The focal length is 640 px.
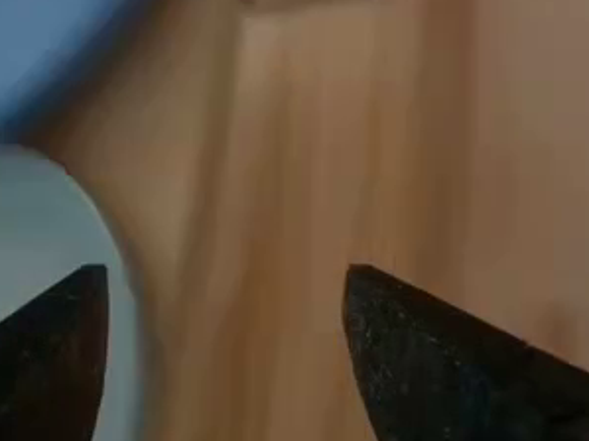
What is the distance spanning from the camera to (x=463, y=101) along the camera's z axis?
0.348 meters

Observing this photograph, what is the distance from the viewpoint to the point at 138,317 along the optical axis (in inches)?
7.88

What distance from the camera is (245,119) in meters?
0.396

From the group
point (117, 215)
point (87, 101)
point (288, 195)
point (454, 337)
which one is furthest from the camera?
point (288, 195)

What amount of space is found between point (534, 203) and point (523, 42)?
0.293 ft

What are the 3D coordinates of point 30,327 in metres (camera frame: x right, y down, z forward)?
(-0.033, 0.014, 0.076)

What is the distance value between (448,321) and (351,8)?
0.339 metres

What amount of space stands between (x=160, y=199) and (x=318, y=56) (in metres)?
0.210

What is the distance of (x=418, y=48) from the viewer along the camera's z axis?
369 millimetres

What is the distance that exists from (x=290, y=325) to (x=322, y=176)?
85 millimetres

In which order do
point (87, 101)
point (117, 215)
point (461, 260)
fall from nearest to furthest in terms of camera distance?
point (117, 215) < point (87, 101) < point (461, 260)

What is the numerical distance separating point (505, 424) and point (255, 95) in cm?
34.9

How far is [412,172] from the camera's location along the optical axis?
0.344 meters

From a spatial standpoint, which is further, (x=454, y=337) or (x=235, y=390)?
(x=235, y=390)

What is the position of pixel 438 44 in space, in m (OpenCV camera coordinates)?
(0.077, -0.097, 0.365)

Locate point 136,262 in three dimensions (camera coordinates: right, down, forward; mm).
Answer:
(-53, 14, 208)

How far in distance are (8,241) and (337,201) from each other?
0.178m

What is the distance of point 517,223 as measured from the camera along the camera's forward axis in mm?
317

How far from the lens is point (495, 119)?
1.111ft

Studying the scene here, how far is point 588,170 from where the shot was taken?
31.4cm

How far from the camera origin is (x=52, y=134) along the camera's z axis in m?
0.247

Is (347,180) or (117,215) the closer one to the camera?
(117,215)

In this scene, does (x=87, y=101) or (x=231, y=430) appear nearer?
(x=87, y=101)
